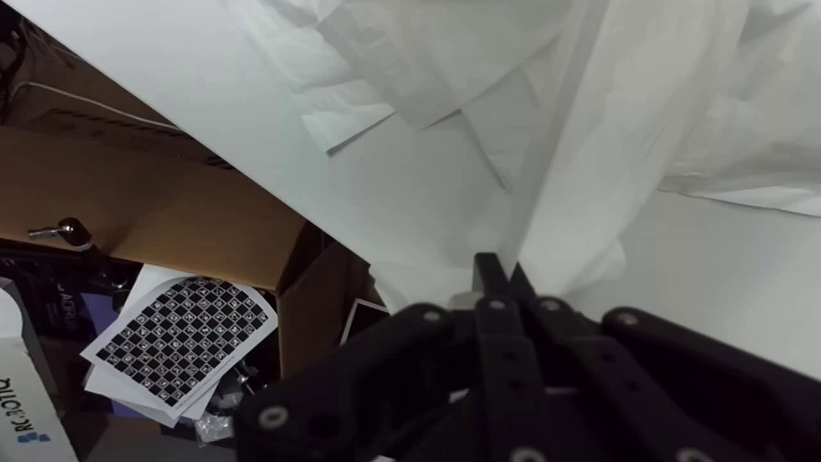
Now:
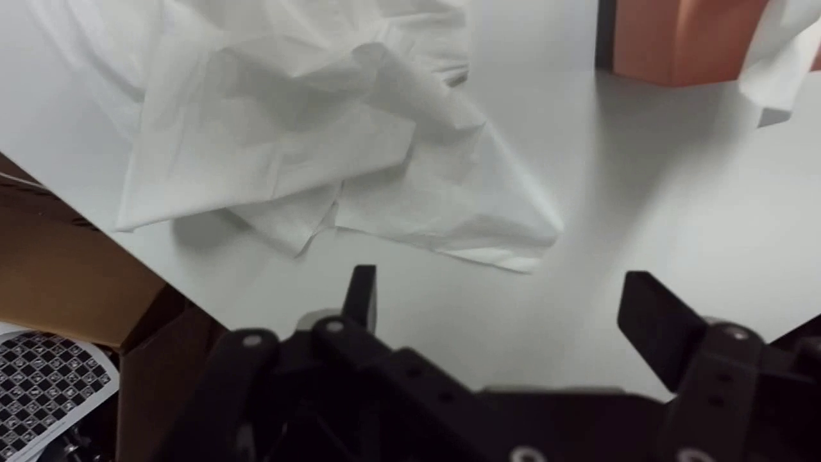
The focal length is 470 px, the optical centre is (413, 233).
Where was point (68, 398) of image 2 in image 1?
[233, 334]
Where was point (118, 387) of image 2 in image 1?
[277, 325]
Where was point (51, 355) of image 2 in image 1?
[214, 296]
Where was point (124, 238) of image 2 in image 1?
[294, 199]
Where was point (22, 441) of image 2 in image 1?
[201, 373]
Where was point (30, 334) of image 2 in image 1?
[193, 278]
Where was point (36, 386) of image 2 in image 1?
[205, 325]
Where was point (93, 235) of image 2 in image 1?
[229, 175]
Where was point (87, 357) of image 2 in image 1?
[244, 297]
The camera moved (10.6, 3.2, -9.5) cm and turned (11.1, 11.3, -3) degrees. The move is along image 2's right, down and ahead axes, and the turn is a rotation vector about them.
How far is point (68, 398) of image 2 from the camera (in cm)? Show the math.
Match in image 1: (233, 334)
Lens distortion: small
Without the rotation = (233, 334) rotated by (-11.1, -11.3, 3) degrees = (90, 438)
Shift in y = 438 − 398 = 40 px
Pixels from centre = 438 − 233 = 205 px
Depth = (focal length × move down − pixels from centre × move ahead) / shift = (470 × 3.2 − 205 × (-9.5)) / 40 = (1504 − (-1947.5)) / 40 = 3451.5 / 40 = 86.3 cm
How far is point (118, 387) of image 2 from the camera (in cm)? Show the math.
Match in image 1: (277, 325)
Lens distortion: small
Without the rotation = (277, 325) rotated by (-11.1, -11.3, 3) degrees = (148, 426)
Shift in y = 426 − 387 = 39 px
Pixels from centre = 426 − 233 = 193 px
Depth = (focal length × move down − pixels from centre × move ahead) / shift = (470 × 3.2 − 193 × (-9.5)) / 39 = (1504 − (-1833.5)) / 39 = 3337.5 / 39 = 85.6 cm
